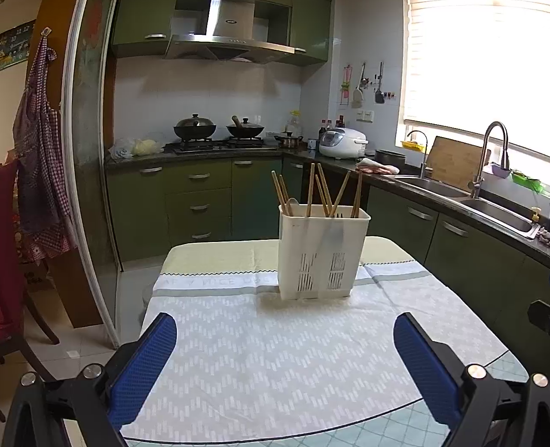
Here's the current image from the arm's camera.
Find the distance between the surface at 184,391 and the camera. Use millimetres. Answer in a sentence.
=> The surface at 184,391 has a depth from the camera of 265 millimetres.
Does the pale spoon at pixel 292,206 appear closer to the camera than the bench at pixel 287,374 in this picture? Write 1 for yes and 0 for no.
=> 0
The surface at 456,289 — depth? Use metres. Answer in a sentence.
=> The surface at 456,289 has a depth from the camera of 0.842 metres.
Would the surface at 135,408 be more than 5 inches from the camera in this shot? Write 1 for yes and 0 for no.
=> 0
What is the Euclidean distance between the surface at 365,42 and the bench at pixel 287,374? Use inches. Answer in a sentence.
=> The surface at 365,42 and the bench at pixel 287,374 sit about 90.2 inches from each other.
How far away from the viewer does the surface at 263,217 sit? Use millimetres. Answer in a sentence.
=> The range from the camera to the surface at 263,217 is 2099 millimetres.
